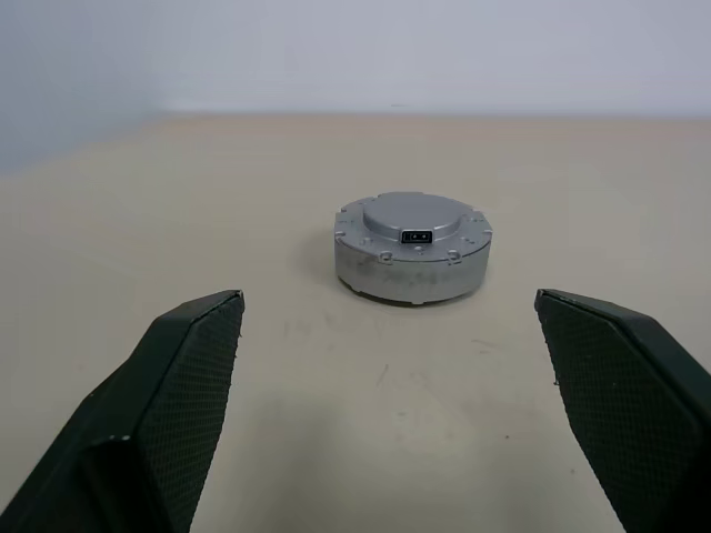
A straight line from the flat grey lid at (413,219) to the spot at (337,338) would be 7.5 centimeters long.
In this photo, of the spot at (650,513) and the flat grey lid at (413,219), the one closer to the camera is the spot at (650,513).
The range from the camera to the spot at (640,476) is 6.6 centimeters.
